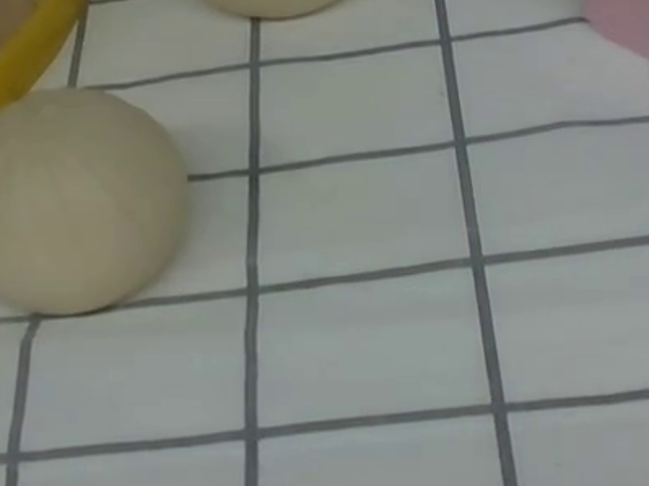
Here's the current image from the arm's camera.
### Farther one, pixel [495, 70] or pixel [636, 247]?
The farther one is pixel [495, 70].

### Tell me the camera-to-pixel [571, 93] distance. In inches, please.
13.4 inches, roughly.

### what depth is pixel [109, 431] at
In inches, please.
Maybe 11.4 inches.

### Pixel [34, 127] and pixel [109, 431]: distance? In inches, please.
About 2.6 inches, straight-line.

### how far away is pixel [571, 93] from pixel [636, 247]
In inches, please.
I'd say 2.0 inches.

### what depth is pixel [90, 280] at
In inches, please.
Pixel [90, 280] sits about 12.0 inches away.

